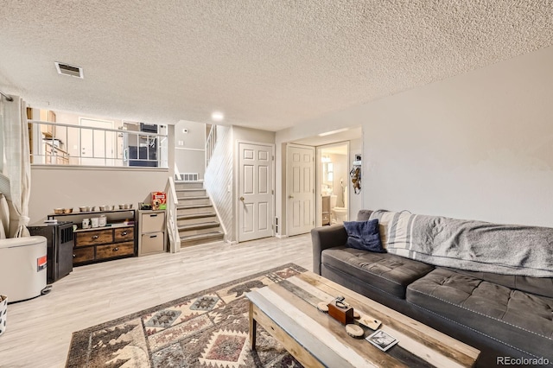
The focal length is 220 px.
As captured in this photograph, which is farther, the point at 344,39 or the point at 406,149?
the point at 406,149

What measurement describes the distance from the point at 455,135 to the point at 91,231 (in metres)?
4.99

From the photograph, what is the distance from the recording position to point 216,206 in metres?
5.18

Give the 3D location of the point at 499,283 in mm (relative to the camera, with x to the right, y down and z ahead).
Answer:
(1762, 787, 1758)

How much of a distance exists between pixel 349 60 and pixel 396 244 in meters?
1.97

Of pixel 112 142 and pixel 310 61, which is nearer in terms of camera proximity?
pixel 310 61

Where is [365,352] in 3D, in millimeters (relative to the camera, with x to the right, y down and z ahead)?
(428, 816, 1076)

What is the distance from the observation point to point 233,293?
2477mm

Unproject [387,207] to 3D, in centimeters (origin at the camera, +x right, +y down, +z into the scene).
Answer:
(150, 32, 301)

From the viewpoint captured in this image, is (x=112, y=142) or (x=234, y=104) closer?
(x=234, y=104)

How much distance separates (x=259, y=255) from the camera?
3.79 m

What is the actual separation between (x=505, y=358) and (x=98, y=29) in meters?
3.44

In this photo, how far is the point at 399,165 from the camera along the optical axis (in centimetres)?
289

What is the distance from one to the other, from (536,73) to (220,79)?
9.67 feet

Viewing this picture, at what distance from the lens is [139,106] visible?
3.38 meters

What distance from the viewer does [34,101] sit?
123 inches

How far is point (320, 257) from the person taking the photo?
2643mm

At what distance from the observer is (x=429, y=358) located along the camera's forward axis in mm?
1021

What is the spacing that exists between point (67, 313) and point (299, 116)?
151 inches

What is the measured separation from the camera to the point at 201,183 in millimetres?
5934

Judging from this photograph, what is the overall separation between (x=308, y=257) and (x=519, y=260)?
7.90 feet

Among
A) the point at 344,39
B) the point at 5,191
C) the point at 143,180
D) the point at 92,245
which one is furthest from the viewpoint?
the point at 143,180

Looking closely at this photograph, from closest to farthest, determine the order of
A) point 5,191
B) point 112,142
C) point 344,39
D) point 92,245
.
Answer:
point 344,39, point 5,191, point 92,245, point 112,142
